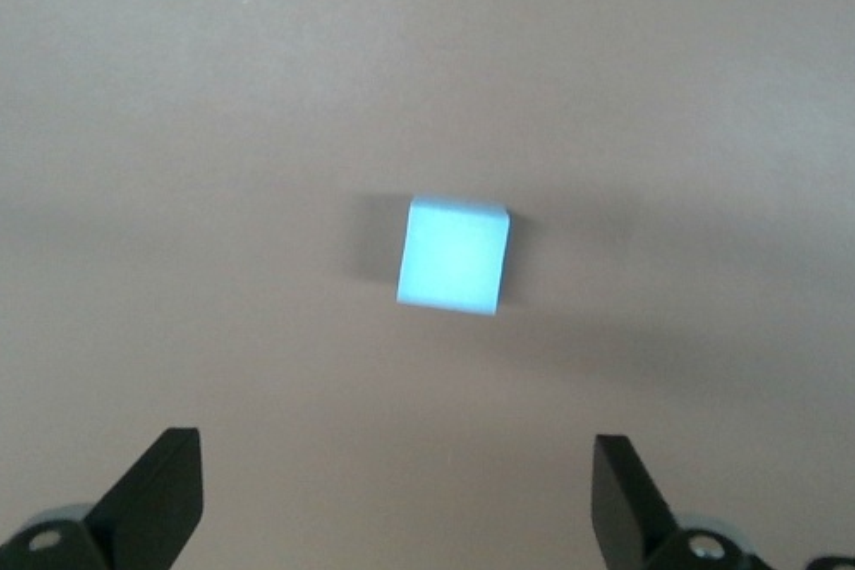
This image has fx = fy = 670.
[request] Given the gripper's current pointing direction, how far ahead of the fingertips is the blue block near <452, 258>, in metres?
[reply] 0.238 metres.
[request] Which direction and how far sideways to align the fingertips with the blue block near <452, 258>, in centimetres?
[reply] That's 1.7 centimetres right.
